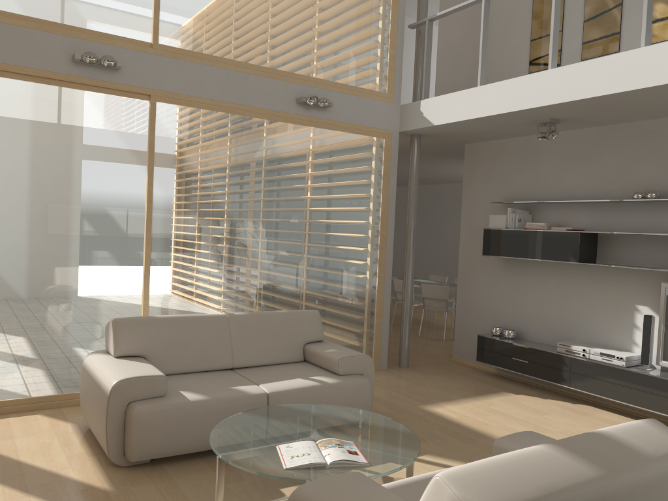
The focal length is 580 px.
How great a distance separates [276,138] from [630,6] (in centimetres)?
357

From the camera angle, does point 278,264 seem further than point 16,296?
Yes

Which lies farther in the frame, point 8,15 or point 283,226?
point 283,226

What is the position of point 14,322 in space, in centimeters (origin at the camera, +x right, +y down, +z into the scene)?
(-251, 57, 455)

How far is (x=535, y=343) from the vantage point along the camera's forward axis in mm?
6137

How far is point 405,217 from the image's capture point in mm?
13919

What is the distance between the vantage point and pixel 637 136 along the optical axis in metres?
5.36

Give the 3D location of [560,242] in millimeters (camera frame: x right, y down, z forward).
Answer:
(2221, -74, 5683)

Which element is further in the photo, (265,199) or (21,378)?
(265,199)

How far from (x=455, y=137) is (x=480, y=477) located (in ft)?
17.8

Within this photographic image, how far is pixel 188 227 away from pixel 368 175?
2.10m

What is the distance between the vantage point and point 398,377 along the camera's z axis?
6266 mm

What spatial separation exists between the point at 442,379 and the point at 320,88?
3347 millimetres

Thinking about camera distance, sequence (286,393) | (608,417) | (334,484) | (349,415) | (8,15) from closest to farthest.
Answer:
(334,484) → (349,415) → (286,393) → (8,15) → (608,417)

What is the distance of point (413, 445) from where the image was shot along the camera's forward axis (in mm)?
3260

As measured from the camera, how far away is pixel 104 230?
4.88 m

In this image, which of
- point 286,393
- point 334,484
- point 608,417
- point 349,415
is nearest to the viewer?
point 334,484

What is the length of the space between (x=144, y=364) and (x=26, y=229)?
1.58m

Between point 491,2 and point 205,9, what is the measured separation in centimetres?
353

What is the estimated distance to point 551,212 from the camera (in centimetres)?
612

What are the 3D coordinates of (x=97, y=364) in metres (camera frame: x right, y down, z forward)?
(-1.65, 0.79, 4.03)

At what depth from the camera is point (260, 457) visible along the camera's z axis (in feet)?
9.78

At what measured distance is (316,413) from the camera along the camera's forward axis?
147 inches
